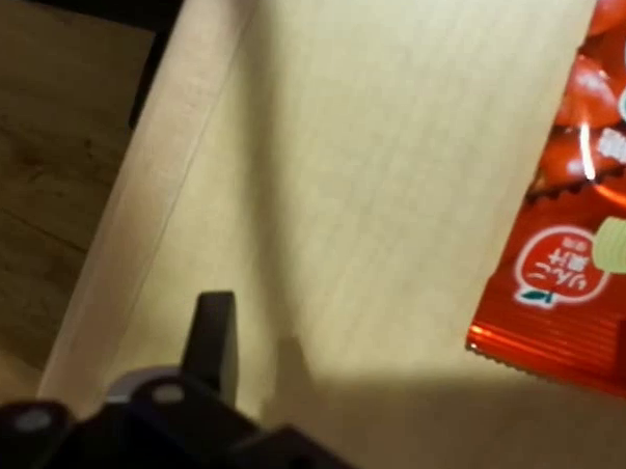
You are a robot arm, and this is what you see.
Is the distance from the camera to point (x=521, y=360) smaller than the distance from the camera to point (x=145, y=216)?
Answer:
Yes.
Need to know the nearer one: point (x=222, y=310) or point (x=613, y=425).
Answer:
Point (x=222, y=310).
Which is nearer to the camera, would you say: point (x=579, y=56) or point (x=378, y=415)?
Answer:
Point (x=579, y=56).
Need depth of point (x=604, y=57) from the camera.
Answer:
7.4 inches.
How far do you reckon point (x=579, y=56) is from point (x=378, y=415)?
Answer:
4.6 inches.
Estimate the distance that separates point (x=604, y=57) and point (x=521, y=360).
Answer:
3.1 inches.
